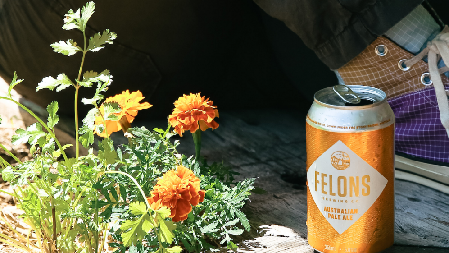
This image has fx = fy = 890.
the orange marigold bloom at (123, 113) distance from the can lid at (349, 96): 0.175 meters
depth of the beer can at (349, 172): 0.629 meters
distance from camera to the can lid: 0.645 meters
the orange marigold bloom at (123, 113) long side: 0.047 meters
